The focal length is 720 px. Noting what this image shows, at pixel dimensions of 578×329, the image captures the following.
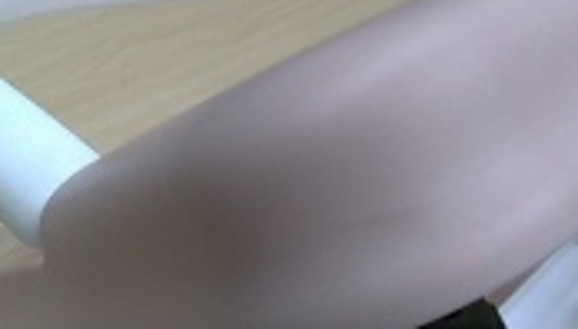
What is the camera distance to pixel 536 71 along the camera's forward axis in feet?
0.276

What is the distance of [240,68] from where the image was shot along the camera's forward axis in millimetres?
494

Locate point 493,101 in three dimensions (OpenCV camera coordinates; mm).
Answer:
(23, -7, 81)

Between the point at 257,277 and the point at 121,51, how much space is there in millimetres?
422

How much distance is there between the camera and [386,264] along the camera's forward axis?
0.254 feet

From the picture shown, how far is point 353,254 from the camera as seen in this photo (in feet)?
0.254

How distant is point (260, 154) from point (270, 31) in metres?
0.465

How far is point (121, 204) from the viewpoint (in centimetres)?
9.2

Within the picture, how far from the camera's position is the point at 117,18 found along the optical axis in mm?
504

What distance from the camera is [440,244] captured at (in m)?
0.078

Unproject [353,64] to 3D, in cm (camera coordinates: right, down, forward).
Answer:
(0.7, -1.0, 7.6)

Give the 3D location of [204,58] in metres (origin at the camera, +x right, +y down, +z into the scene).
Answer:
(-0.056, -0.070, 0.493)

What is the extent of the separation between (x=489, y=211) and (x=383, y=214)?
0.042 ft

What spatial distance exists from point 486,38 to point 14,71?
412 millimetres

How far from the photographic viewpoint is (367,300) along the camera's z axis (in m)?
0.079

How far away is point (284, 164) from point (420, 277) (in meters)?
0.020

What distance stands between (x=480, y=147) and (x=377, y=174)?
13 millimetres

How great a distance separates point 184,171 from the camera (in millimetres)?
82
